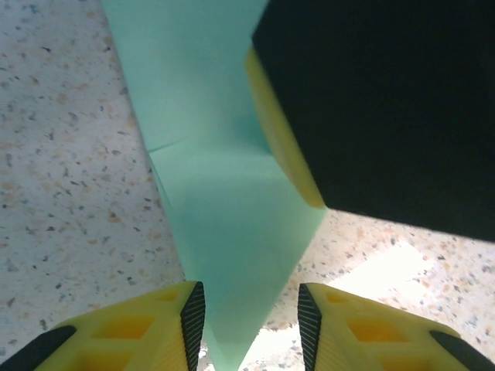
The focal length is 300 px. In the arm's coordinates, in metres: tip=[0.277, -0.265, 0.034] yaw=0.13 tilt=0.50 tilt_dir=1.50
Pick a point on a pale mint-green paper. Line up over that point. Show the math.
Pale mint-green paper: at (243, 224)
Spot straight below the gripper: (245, 274)
Error right in the picture: about -0.001 m
Error up in the picture: about 0.019 m
Picture right, in the arm's axes = (cos(yaw), sin(yaw)) = (cos(0.13), sin(0.13)) = (0.992, 0.130)
Picture up, in the arm's axes = (-sin(yaw), cos(yaw)) = (-0.130, 0.992)
Move = error right * picture right + error up * picture up = -0.001 * (0.992, 0.130) + 0.019 * (-0.130, 0.992) = (-0.003, 0.019) m
New position = tip + move = (0.277, -0.265) + (-0.003, 0.019) = (0.274, -0.246) m
Distance to move = sqrt((-0.003)^2 + 0.019^2) = 0.019 m
Lined up before moving (within 0.02 m)? 0.019 < 0.02, so yes
